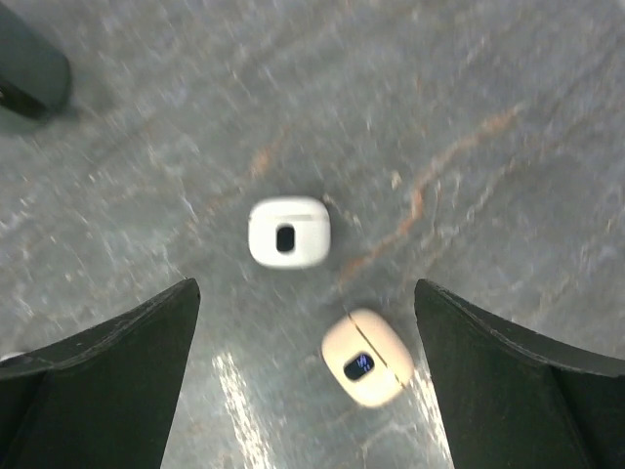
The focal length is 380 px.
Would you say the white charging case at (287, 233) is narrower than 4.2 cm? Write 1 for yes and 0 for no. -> 0
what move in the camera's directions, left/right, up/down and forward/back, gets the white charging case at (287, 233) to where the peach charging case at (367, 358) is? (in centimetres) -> Right 4.8 cm / down 7.3 cm / back 1.9 cm.
